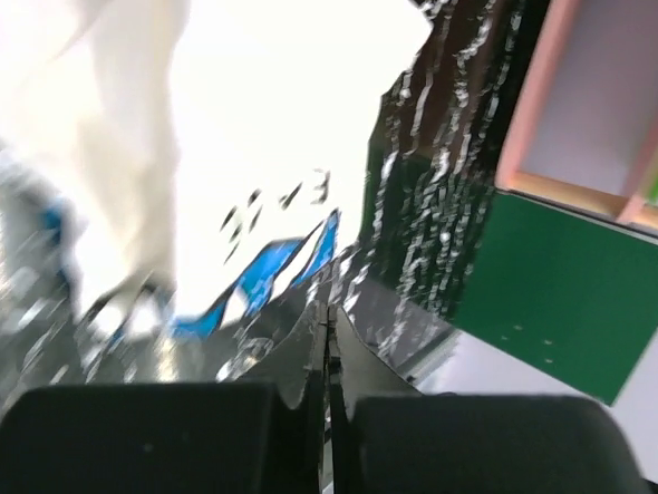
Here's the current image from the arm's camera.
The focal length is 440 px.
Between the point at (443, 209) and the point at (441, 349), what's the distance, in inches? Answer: 15.6 inches
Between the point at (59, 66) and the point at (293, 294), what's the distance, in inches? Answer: 10.1 inches
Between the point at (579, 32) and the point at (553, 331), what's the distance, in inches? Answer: 19.1 inches
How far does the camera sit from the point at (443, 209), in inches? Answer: 23.1 inches
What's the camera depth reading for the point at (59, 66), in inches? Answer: 7.4 inches
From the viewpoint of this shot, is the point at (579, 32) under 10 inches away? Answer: Nope
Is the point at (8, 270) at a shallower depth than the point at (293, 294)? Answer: Yep
